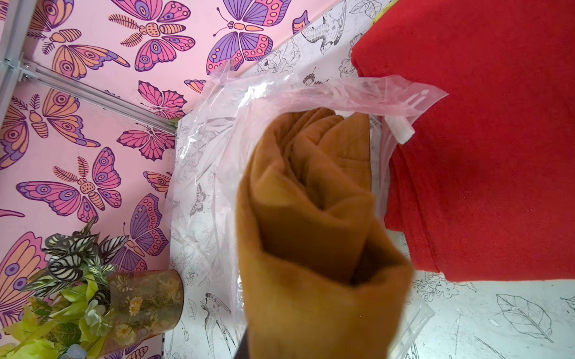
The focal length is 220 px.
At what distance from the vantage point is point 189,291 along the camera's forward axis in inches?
22.77

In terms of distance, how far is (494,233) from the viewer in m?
0.174

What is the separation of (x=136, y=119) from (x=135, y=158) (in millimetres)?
131

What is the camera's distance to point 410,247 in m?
0.211

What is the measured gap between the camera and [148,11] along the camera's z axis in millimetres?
477

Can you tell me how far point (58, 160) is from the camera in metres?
0.564

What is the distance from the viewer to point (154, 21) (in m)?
0.498

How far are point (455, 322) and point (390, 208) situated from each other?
16.8cm

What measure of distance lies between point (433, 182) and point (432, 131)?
44 millimetres

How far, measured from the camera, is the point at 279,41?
569 millimetres

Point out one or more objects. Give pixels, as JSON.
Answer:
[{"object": "mustard brown trousers", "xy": [310, 236]}, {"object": "white slider clip", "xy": [400, 131]}]

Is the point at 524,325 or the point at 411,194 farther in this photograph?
the point at 524,325

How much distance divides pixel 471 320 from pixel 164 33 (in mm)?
755

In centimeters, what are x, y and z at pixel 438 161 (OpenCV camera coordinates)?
(13.8, -1.6, 20.1)

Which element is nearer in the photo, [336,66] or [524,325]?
[524,325]

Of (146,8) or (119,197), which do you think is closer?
(146,8)

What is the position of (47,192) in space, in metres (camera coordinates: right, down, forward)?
(-0.590, 0.030, 0.534)

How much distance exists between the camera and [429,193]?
0.204 metres
